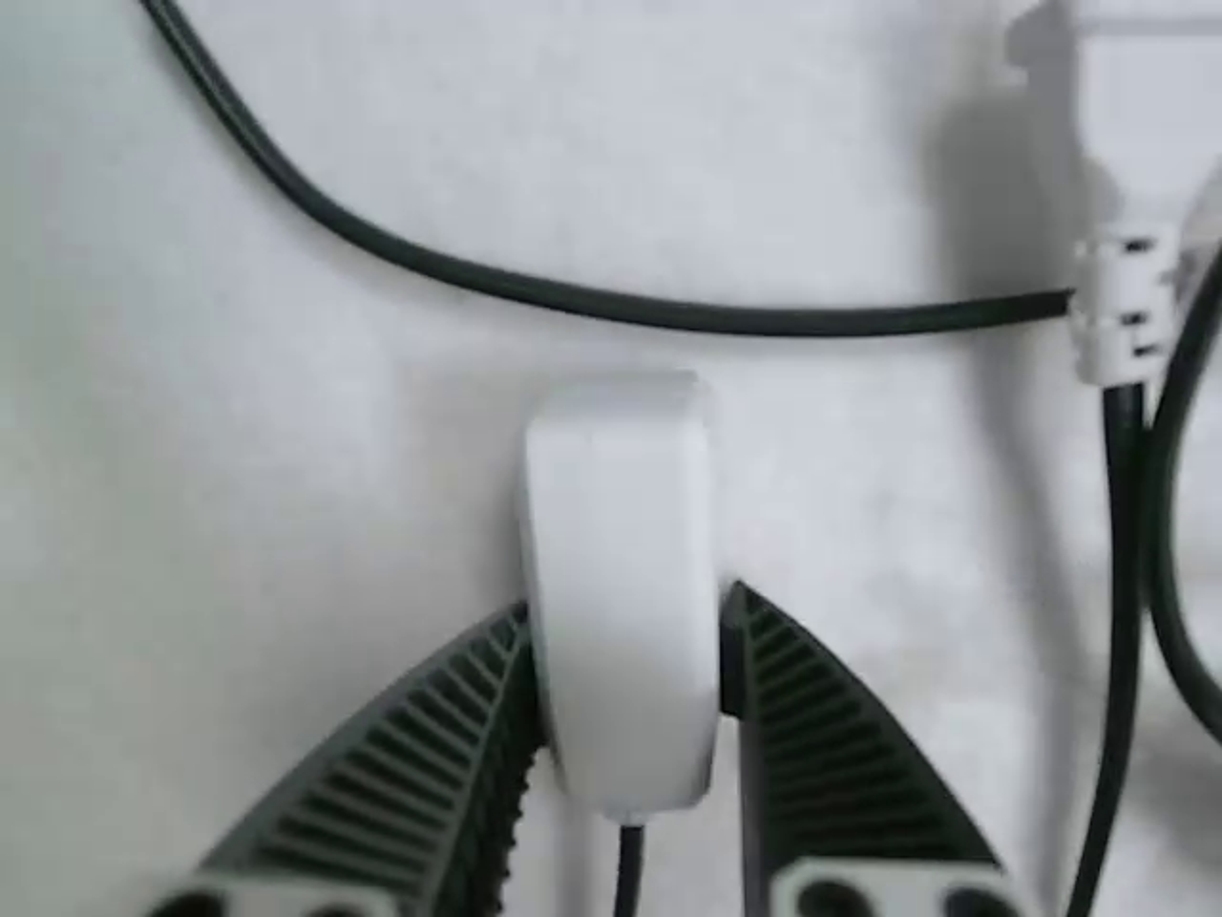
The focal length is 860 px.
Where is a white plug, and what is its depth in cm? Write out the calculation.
Position in the image: (615, 497)
Opposite edges: (529, 603), (716, 594)
Size in pixels = sqrt((716 - 529)^2 + (603 - 594)^2) = 187 px
Physical size: about 2.2 cm
Depth = focal length * physical size / size in pixels = 860 * 2.2 / 187 = 10.1 cm
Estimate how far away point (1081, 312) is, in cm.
9.6
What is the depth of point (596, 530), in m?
0.098
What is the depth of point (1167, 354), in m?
0.098
